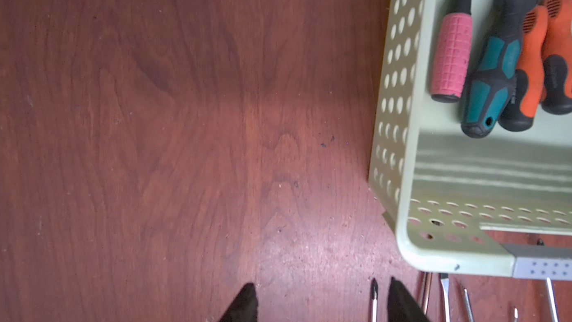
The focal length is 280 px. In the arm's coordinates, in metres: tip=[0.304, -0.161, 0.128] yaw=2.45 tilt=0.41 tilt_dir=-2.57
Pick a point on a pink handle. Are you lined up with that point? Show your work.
Pink handle: pixel (452, 52)
Where the gripper would land: (307, 189)
Offset right in the image ≈ 0.100 m
Offset up in the image ≈ 0.093 m
Image right, in the arm's axes = (cos(yaw), sin(yaw)) = (cos(2.45), sin(2.45)) = (-0.770, 0.638)
Image up, in the arm's axes = (-sin(yaw), cos(yaw)) = (-0.638, -0.770)
Move = offset right × image right + offset up × image up = 0.100 × (-0.770, 0.638) + 0.093 × (-0.638, -0.770) = (-0.136, -0.008) m
New position = tip + move = (0.304, -0.161) + (-0.136, -0.008) = (0.168, -0.169) m
Length of the move = √((-0.136)² + (-0.008)²) = 0.136 m
Lined up (within 0.02 m)? 0.136 ≥ 0.02, so no
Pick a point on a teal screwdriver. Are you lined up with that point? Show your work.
Teal screwdriver: pixel (491, 90)
Where the gripper would land: (307, 189)
Offset right in the image ≈ 0.123 m
Offset up in the image ≈ 0.068 m
Image right, in the arm's axes = (cos(yaw), sin(yaw)) = (cos(2.45), sin(2.45)) = (-0.770, 0.638)
Image up, in the arm's axes = (-sin(yaw), cos(yaw)) = (-0.638, -0.770)
Move = offset right × image right + offset up × image up = 0.123 × (-0.770, 0.638) + 0.068 × (-0.638, -0.770) = (-0.138, 0.026) m
New position = tip + move = (0.304, -0.161) + (-0.138, 0.026) = (0.166, -0.135) m
Length of the move = √((-0.138)² + 0.026²) = 0.140 m
Lined up (within 0.02 m)? 0.140 ≥ 0.02, so no
